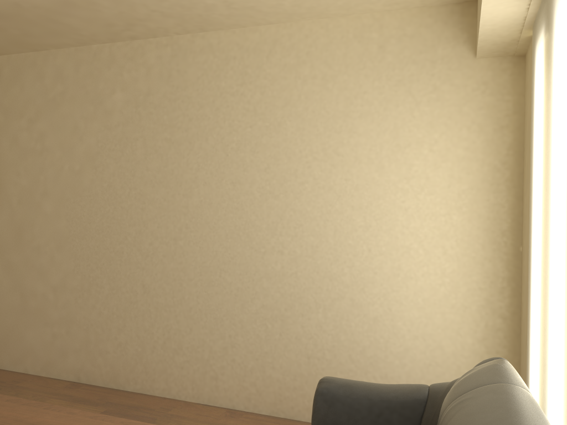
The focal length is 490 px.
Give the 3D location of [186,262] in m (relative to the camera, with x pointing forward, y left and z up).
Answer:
(3.99, 0.78, -0.41)

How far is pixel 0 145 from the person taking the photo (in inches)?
187

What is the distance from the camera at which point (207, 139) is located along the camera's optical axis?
3983 millimetres

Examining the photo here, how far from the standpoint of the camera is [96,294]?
4277mm

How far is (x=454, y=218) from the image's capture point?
10.9 ft

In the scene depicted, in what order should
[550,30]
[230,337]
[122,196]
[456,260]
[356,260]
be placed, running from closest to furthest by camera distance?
[550,30], [456,260], [356,260], [230,337], [122,196]

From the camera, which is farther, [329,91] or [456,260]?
[329,91]

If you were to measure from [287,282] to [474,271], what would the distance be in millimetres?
1319

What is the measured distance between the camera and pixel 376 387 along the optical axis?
239 centimetres

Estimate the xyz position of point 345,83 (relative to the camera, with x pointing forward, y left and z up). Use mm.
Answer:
(3621, -455, 949)

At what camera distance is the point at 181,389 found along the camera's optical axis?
155 inches

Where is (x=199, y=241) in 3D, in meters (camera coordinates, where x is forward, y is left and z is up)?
(3.96, 0.68, -0.23)

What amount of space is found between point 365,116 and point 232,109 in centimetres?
107

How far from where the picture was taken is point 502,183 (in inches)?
127

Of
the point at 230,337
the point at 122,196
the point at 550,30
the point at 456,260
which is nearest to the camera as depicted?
the point at 550,30

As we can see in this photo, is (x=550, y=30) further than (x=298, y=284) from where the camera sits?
No

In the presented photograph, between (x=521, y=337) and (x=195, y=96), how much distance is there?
2.99m

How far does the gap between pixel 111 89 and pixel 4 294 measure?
219 cm

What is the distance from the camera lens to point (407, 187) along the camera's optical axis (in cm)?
343

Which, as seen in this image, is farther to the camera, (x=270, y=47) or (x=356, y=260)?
(x=270, y=47)

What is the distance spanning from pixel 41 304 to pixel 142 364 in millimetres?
1183

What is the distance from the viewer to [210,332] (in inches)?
153

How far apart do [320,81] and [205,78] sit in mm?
979
